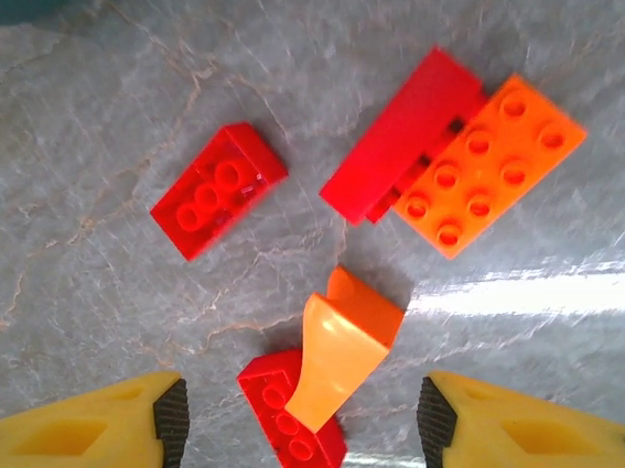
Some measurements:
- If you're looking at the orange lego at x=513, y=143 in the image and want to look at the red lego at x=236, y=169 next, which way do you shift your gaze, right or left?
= left
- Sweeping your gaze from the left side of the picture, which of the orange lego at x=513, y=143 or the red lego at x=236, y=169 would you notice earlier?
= the red lego
